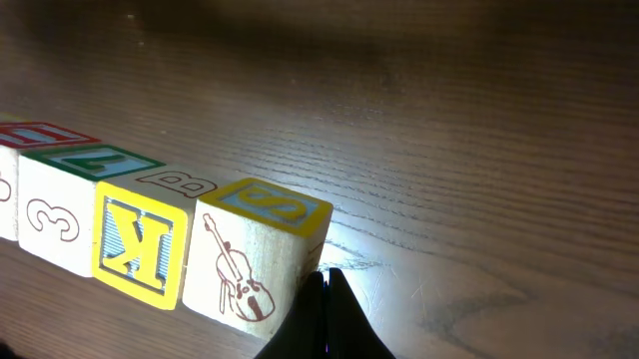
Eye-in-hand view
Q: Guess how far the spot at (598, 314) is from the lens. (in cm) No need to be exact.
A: 18 centimetres.
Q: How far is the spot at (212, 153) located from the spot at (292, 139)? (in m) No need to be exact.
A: 0.06 metres.
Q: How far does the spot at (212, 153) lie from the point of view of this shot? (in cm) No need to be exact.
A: 21 centimetres.
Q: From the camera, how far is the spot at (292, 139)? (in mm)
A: 199 millimetres.
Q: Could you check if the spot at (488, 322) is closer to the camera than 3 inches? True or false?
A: False.
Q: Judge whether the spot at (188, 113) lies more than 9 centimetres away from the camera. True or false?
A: True.
